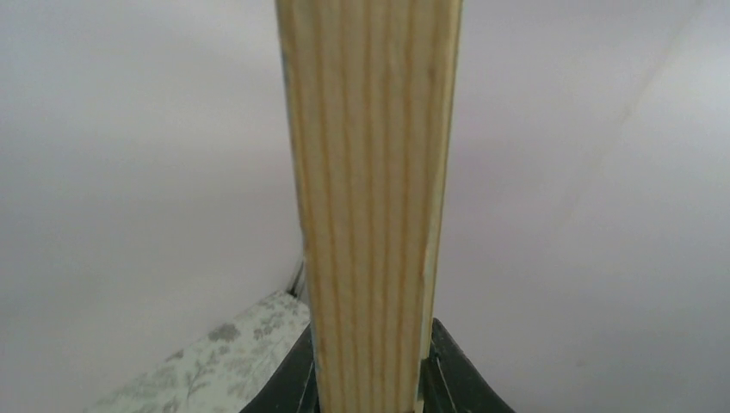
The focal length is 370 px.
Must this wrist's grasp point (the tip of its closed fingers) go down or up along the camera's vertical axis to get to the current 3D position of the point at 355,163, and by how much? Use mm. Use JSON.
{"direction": "up", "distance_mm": 40}

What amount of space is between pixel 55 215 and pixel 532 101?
68.5 centimetres

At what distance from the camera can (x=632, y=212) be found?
2.093 ft

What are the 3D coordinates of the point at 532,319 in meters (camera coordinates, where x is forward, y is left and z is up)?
(0.705, -0.316, -0.217)

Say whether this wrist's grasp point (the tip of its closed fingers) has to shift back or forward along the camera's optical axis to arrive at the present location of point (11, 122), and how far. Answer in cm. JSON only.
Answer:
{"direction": "forward", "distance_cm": 13.6}

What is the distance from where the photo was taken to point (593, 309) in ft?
2.21

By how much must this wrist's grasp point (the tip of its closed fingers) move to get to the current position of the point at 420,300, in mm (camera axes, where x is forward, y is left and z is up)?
(-37, -7, 19)

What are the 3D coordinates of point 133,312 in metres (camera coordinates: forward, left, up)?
(0.418, 0.263, -0.121)

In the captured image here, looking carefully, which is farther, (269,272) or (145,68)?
(269,272)

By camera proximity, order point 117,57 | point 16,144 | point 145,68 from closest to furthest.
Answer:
point 16,144 < point 117,57 < point 145,68

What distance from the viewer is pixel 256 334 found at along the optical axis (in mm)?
643

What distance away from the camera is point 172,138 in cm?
35.1

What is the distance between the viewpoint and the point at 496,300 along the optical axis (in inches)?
28.41

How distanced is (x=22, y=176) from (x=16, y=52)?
8.2 cm

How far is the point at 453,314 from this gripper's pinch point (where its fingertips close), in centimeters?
70.2

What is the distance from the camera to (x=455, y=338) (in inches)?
29.64

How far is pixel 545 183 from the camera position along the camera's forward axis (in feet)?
2.21

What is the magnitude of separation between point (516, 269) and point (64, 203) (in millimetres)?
678

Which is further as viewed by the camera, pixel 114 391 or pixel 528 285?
pixel 528 285

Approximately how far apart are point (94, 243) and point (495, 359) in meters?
0.70

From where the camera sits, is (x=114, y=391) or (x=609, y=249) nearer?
(x=114, y=391)

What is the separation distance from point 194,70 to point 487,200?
0.55 meters

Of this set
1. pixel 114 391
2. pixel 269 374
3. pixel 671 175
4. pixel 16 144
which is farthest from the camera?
pixel 671 175

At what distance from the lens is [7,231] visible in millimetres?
258

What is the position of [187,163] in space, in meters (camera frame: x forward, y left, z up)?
(0.383, 0.185, 0.043)

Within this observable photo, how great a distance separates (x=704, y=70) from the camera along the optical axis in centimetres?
58.4

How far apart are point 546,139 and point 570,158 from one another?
5.3 cm
